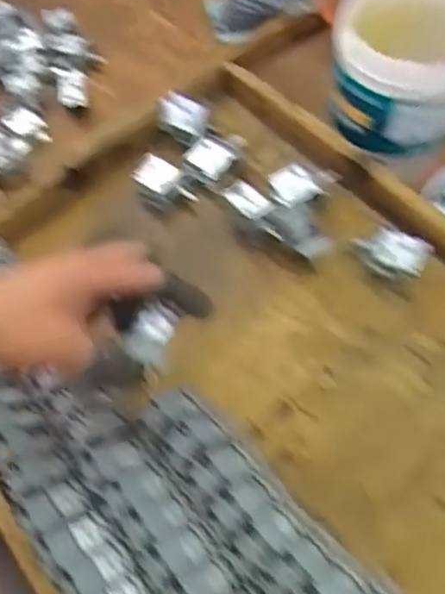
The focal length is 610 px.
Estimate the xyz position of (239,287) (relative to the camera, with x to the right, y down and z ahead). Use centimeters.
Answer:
(1.3, -0.8, 50.5)

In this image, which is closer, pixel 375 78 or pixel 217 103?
pixel 375 78

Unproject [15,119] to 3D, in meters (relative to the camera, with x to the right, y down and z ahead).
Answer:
(-0.216, -0.186, 0.618)

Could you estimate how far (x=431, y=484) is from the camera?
42.9cm

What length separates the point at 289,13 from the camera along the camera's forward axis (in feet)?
2.105

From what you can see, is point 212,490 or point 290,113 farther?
point 290,113

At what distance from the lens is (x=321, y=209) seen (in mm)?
502

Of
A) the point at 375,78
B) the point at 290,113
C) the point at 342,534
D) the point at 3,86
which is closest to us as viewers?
the point at 342,534

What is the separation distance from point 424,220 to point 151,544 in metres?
0.310

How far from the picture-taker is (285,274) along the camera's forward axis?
0.505 m

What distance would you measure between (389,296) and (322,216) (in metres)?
0.081

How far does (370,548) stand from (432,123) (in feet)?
1.064

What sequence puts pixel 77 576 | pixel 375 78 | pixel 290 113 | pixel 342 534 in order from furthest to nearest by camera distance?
pixel 290 113, pixel 375 78, pixel 342 534, pixel 77 576

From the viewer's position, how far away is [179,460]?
1.321 ft

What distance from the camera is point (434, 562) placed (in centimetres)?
41.1

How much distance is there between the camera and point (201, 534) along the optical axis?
40.1 centimetres

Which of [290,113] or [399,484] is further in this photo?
[290,113]

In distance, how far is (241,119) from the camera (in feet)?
1.850

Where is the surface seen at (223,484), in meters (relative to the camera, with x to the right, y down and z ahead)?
(0.000, 0.115, 0.385)

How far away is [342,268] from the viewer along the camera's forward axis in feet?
1.635

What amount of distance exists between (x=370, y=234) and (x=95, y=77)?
0.370 m

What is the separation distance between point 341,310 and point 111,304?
0.181 meters

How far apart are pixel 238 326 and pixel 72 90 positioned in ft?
1.008
